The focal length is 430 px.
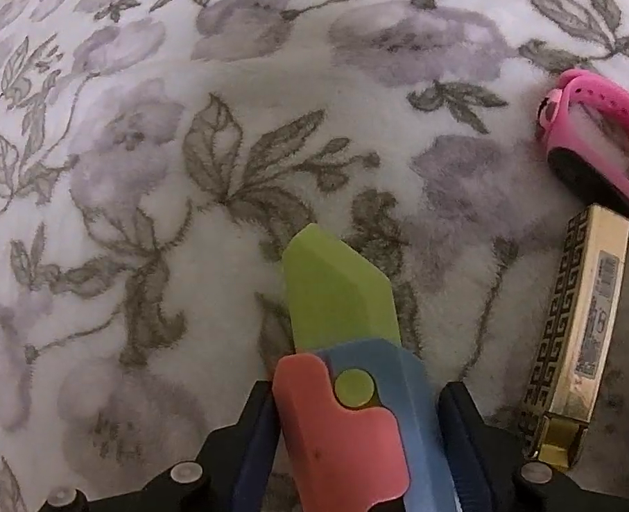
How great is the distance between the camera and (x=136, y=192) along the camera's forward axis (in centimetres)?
16.6

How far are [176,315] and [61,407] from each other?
0.070m

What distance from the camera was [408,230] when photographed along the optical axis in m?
0.139

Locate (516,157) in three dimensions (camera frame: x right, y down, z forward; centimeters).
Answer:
(7.1, -3.6, 13.8)

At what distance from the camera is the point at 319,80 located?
0.534ft

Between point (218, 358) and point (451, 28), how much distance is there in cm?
16.3

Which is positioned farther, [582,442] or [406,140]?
[406,140]

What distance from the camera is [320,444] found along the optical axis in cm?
10.1

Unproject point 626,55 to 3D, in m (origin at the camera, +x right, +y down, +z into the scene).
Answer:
(0.138, -0.095, 0.140)

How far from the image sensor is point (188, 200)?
0.159 meters

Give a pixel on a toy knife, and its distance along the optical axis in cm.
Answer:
(358,425), 10.0 cm

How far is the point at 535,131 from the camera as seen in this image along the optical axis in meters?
0.139

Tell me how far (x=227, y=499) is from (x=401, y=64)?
15.9cm

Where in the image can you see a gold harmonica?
[580, 342]

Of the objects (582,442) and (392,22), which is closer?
(582,442)

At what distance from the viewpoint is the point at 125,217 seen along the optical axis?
6.44 inches

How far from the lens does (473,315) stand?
0.127 metres

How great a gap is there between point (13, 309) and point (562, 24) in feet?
0.944

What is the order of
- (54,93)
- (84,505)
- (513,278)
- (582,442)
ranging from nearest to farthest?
(84,505) → (582,442) → (513,278) → (54,93)
